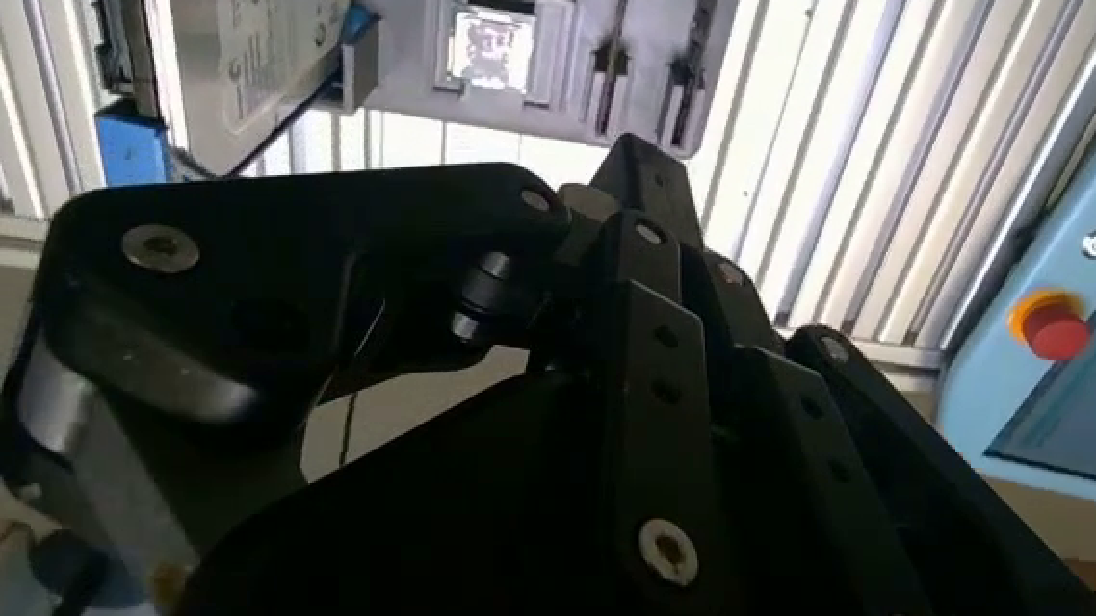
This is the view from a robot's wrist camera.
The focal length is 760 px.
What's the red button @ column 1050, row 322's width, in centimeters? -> roughly 3.0 centimeters
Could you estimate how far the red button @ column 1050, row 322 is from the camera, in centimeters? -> roughly 38.1 centimeters
